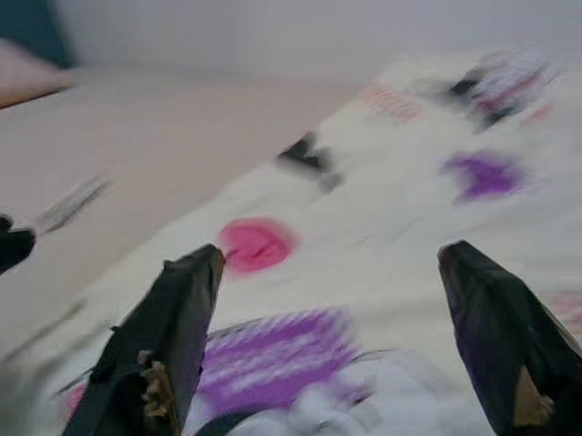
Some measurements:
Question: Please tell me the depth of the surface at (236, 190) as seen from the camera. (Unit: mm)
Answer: 443 mm

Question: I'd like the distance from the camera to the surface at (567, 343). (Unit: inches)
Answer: 2.6 in

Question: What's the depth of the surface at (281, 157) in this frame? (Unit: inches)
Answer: 20.6 in

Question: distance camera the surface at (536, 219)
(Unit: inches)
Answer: 14.6 in

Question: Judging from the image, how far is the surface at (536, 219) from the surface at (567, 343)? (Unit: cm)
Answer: 36.5 cm

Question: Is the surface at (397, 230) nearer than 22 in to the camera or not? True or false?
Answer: True

